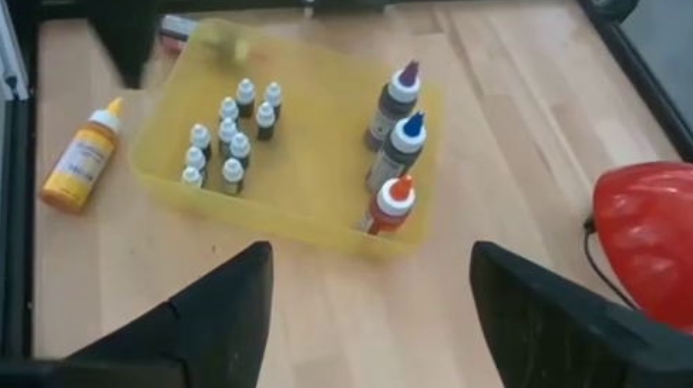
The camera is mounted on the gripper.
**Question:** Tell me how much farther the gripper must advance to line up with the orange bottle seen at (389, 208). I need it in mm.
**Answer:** 238 mm more.

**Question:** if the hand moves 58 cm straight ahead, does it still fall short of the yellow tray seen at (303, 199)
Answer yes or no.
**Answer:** no

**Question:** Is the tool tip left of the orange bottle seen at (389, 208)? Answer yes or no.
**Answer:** yes

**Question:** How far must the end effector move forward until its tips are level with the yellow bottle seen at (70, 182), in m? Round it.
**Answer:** Close to 0.27 m.

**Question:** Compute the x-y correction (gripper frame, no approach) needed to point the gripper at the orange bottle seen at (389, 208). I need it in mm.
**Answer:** The in-plane displacement from the gripper axis to the orange bottle seen at (389, 208) amounts to 30 mm to the right and 85 mm down.

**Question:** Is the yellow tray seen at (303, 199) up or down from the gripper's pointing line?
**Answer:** To aim directly at the yellow tray seen at (303, 199), the end effector must shift, in its own frame, down.

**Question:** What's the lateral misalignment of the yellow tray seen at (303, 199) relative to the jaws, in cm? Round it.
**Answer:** My estimate is 4 cm to the left.

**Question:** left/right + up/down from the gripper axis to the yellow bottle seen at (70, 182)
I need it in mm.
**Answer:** Go 239 mm to the left and 77 mm down.

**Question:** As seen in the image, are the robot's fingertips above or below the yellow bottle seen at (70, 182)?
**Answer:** In the image, the robot's fingertips are below the yellow bottle seen at (70, 182).

